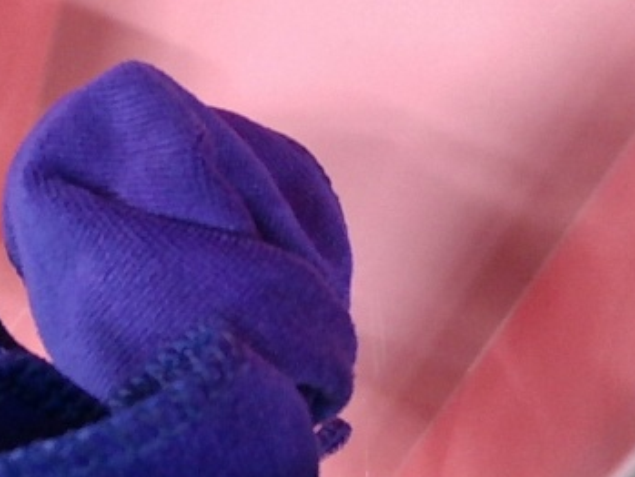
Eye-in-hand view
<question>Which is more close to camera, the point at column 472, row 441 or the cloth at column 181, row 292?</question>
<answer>Looks like the cloth at column 181, row 292.</answer>
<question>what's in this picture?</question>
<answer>a bunched-up purple-blue piece of ribbed fabric with a stitched edge, in front of a smooth pink and red surface.</answer>
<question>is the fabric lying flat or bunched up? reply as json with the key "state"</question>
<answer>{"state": "bunched up"}</answer>
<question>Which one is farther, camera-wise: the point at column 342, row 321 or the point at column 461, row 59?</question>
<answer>The point at column 461, row 59 lies farther out.</answer>
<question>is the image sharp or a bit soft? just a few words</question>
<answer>a bit soft and grainy</answer>
